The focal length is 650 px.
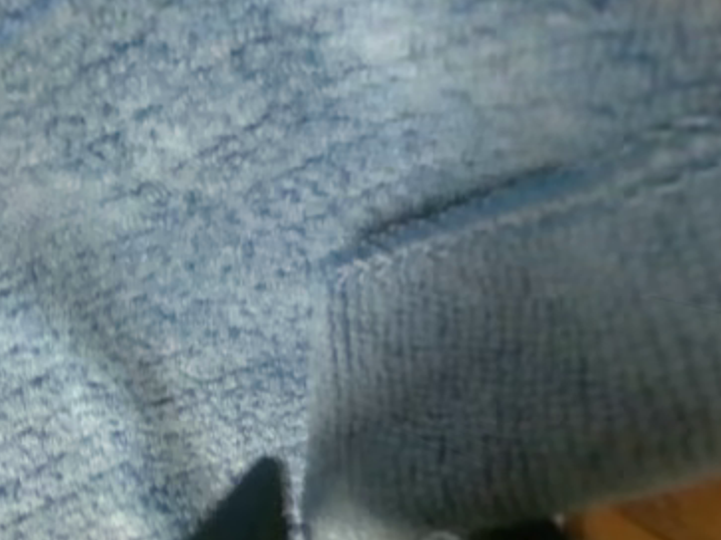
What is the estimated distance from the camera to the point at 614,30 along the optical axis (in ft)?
0.251

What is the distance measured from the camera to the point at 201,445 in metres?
0.116

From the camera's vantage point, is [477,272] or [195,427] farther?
[195,427]

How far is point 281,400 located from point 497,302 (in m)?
0.042

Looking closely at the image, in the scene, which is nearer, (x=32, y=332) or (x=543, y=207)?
(x=543, y=207)

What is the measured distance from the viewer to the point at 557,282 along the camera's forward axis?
0.087 meters

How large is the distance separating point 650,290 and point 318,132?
0.165ft

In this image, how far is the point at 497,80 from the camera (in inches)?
3.20

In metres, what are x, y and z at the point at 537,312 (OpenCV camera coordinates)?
(0.024, 0.006, 0.088)

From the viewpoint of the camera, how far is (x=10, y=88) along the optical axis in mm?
102

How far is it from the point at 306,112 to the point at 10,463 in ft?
0.299

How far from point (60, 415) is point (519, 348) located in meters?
0.086

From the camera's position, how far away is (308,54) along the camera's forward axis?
90 mm

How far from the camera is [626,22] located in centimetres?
7.6

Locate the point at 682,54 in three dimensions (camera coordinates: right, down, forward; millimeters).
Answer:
(38, -26, 76)

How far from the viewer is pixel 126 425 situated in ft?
0.390

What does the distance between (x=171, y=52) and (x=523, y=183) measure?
5.4cm

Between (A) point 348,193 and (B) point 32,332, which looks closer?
(A) point 348,193

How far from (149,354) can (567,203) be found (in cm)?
7.4

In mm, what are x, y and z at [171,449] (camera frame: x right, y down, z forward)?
(-34, 33, 118)

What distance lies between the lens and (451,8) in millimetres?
79
